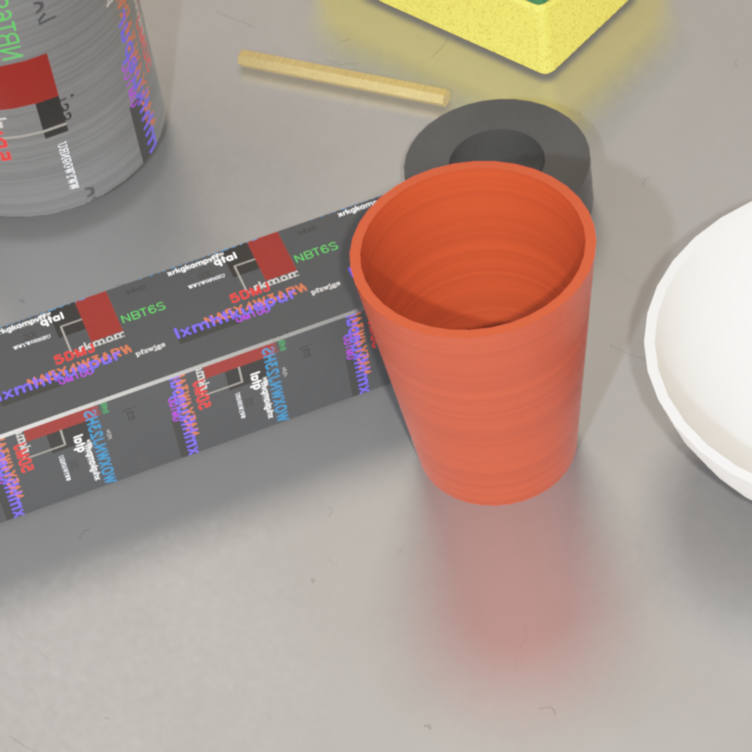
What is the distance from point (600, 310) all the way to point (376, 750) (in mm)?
179

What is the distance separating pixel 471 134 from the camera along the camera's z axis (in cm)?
87.5

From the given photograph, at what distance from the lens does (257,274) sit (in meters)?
0.816

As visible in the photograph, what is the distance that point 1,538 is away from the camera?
2.644ft

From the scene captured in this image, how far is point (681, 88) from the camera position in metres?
0.905

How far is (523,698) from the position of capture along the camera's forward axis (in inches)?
29.27

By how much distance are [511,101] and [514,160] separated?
2.0cm

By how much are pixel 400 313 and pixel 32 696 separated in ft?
0.515

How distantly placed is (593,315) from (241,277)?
11.5cm

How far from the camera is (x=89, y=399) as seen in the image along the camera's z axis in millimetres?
789

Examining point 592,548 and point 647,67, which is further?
point 647,67

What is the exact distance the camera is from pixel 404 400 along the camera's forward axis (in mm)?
767

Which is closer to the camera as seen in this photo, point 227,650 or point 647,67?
point 227,650

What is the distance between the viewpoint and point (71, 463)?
80.2cm

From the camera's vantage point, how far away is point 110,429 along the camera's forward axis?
2.617 feet

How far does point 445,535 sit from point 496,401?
5.9 cm

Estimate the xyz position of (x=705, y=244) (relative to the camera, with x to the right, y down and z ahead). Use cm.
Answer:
(10.0, -4.0, 79.4)

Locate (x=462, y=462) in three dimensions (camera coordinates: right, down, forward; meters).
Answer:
(0.026, 0.026, 0.775)

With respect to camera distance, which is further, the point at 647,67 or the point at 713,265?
the point at 647,67

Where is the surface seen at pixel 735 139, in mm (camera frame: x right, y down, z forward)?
(122, -80, 885)

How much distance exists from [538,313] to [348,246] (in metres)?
0.113
